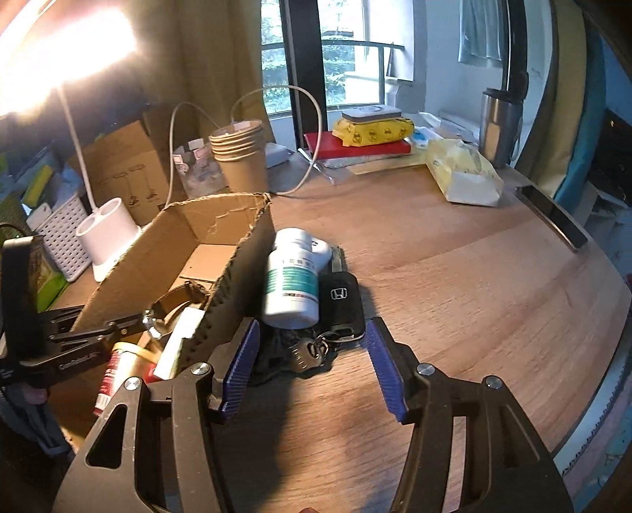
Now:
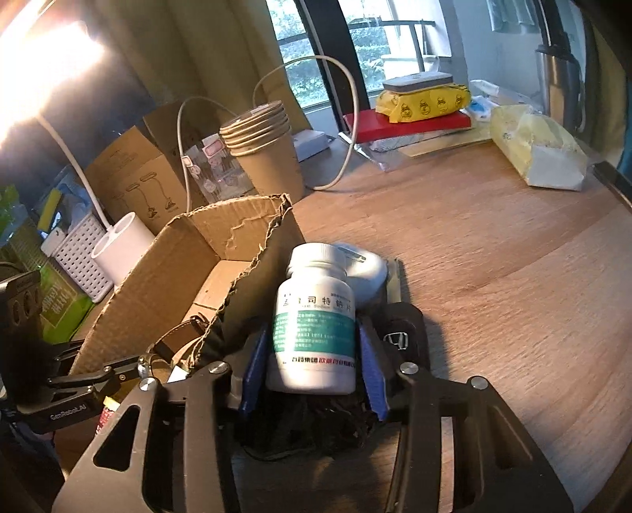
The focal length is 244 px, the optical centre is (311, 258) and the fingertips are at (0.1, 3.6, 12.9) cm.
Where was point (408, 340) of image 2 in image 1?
[347, 293]
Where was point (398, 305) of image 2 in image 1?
[341, 273]
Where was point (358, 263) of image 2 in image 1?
[312, 246]
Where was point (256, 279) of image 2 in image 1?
[244, 255]
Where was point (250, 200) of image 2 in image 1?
[237, 195]
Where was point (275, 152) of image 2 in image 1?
[252, 162]
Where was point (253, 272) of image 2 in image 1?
[243, 249]
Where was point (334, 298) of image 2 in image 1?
[305, 261]
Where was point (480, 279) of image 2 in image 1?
[399, 262]
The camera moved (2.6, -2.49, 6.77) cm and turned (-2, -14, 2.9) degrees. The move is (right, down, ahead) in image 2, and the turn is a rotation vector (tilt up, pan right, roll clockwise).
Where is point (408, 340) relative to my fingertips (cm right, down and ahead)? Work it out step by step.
In image 1: (347, 293)
Lens distortion: too large to triangulate
Depth ≈ 11.6 cm
Right of the camera ≈ 5.1 cm
Down from the camera ≈ 4.3 cm
Offset = (right, down, depth) - fingertips = (5.1, 4.3, 11.6) - (0.1, 3.6, 12.9) = (5.0, 0.7, -1.3) cm
Between the fingers? maybe
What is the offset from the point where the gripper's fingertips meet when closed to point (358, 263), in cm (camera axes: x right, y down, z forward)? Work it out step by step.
In image 1: (312, 246)
Lens distortion: small
Without the rotation = (312, 246) rotated by (2, 14, -2.9) degrees = (372, 235)
Shift in y = 235 - 263 = -28 px
Pixels from centre = 235 - 258 = -23 px
Depth = (focal length * move down - pixels from centre * move ahead) / shift = (244 * (-2.49) - (-23) * 6.77) / (-28) = (-607.56 - (-155.71)) / (-28) = -451.85 / (-28) = 16.1 cm
Right of the camera = (x - centre x) * depth / focal length = (358 - 311) * 16.1 / 244 = 3.1 cm
Down from the camera = (y - centre y) * depth / focal length = (263 - 258) * 16.1 / 244 = 0.3 cm
Offset = (right, down, depth) - fingertips = (3.1, 0.3, 16.1) - (0.1, 3.6, 12.9) = (3.0, -3.3, 3.2) cm
Between the fingers? no
